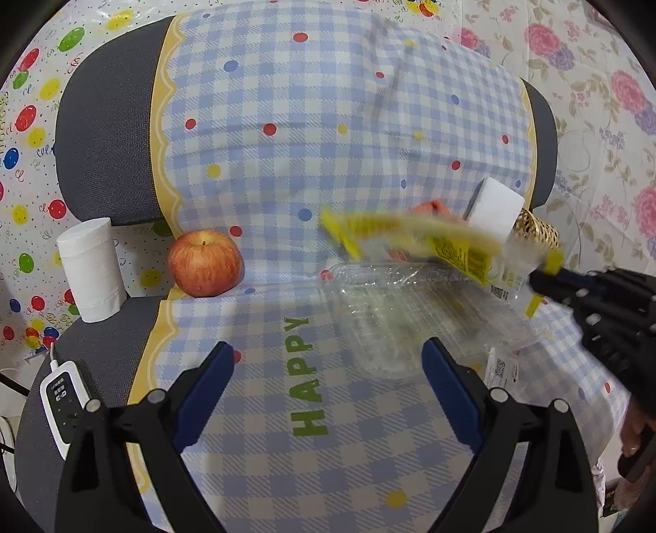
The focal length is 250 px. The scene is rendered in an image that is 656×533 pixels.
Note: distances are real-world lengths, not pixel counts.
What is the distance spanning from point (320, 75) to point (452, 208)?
10.13 inches

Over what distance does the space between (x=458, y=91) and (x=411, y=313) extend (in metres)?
0.310

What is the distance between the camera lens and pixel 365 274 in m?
0.317

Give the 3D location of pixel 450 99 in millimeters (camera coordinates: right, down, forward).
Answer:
(165, -238, 246)

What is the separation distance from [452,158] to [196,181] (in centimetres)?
31.7

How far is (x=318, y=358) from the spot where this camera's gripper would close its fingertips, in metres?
0.067

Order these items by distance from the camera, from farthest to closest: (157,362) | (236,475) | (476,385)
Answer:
(157,362) > (236,475) > (476,385)

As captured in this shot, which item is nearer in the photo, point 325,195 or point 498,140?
point 325,195

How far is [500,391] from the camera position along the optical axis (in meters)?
0.066

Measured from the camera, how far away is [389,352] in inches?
7.53

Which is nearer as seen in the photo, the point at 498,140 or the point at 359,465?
the point at 359,465

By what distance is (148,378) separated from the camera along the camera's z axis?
0.163 metres

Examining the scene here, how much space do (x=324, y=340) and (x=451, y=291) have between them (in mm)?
155

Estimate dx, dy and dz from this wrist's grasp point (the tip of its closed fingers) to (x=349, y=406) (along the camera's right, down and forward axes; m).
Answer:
(0.016, 0.054, 0.026)

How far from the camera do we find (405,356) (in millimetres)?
189

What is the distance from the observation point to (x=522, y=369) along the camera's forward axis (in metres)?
0.171

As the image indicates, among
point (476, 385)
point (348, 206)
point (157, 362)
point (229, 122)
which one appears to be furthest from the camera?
point (348, 206)

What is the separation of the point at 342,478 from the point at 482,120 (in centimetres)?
44.0

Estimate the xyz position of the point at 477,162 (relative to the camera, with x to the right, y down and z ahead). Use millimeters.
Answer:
(218, -167, 292)

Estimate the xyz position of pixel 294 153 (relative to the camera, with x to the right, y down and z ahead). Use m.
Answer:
(-0.032, -0.122, 0.228)

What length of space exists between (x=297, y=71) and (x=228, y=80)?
0.069 metres

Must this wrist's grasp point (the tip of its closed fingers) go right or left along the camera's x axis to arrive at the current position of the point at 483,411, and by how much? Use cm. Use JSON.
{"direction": "right", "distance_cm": 5.1}

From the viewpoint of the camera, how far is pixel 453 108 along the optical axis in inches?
9.95

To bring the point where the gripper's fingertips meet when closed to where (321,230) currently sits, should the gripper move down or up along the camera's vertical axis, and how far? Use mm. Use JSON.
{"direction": "up", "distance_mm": 87}

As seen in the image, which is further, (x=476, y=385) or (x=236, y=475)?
(x=236, y=475)

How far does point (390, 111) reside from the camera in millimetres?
237

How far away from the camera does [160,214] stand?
0.238m
